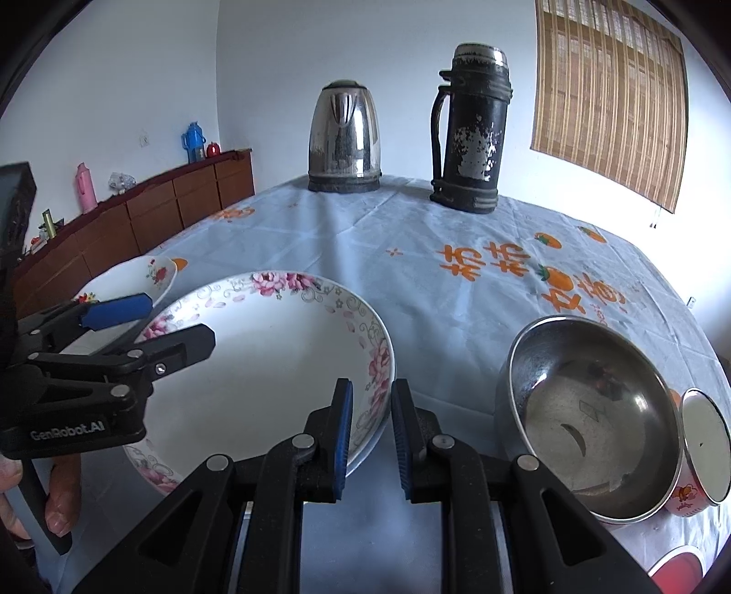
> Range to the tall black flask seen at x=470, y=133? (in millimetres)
Roughly 378 mm.
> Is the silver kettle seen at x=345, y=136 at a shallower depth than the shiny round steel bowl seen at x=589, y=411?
No
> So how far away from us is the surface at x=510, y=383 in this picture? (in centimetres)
The surface at x=510, y=383 sits about 10.4 cm away.
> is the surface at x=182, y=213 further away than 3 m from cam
No
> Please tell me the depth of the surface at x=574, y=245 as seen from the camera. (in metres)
Estimated at 0.398 m.
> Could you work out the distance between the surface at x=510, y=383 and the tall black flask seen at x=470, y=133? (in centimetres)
Looks like 44.6 cm.
